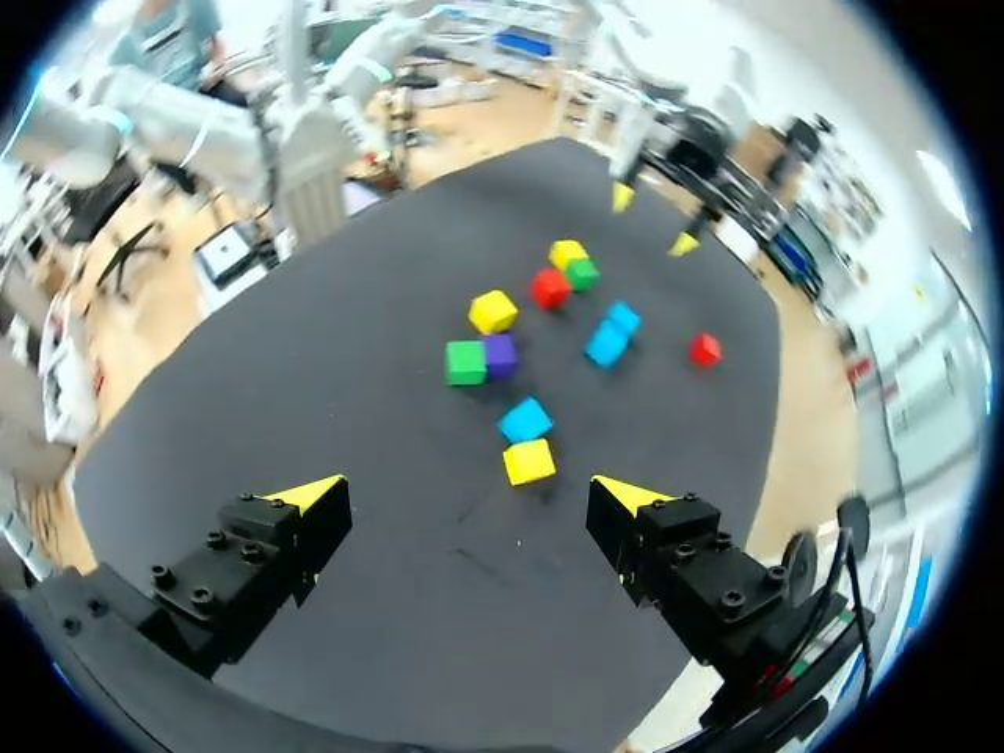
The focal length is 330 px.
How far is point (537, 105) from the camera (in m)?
2.766
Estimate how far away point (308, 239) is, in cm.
64.4
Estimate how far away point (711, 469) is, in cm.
32.2
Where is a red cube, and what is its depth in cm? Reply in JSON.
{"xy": [552, 289], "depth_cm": 35.1}
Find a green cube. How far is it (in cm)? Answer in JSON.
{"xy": [465, 353], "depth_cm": 29.2}
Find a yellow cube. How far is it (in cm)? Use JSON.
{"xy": [527, 458], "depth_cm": 26.0}
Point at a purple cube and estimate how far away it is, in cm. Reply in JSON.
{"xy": [499, 349], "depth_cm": 30.1}
